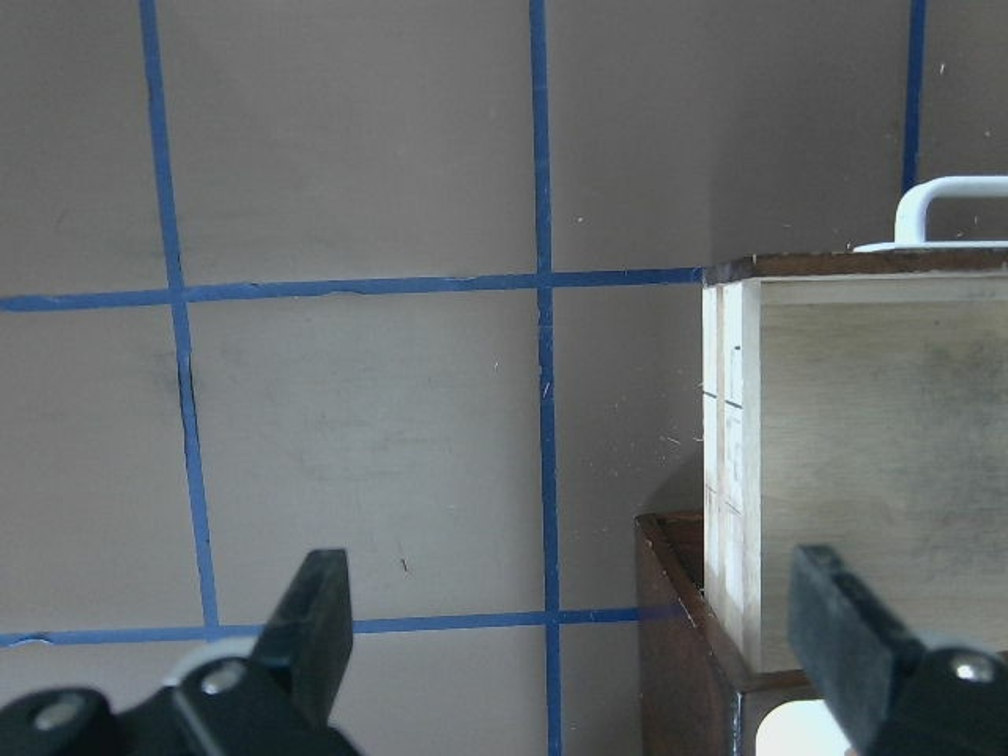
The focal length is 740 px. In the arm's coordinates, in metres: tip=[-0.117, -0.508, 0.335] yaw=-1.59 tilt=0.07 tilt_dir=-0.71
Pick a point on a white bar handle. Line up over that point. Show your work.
White bar handle: pixel (911, 213)
Going straight down, the gripper lands at: (523, 358)
Offset right in the image ≈ 0.175 m
Offset up in the image ≈ 0.082 m
Image right, in the arm's axes = (cos(yaw), sin(yaw)) = (cos(-1.59), sin(-1.59)) = (-0.019, -1.000)
Image up, in the arm's axes = (-sin(yaw), cos(yaw)) = (1.000, -0.019)
Move = offset right * image right + offset up * image up = 0.175 * (-0.019, -1.000) + 0.082 * (1.000, -0.019) = (0.079, -0.177) m
New position = tip + move = (-0.117, -0.508) + (0.079, -0.177) = (-0.038, -0.685) m
Length of the move = sqrt(0.079^2 + (-0.177)^2) = 0.194 m
Already lined up (within 0.02 m)? 0.194 >= 0.02, so no
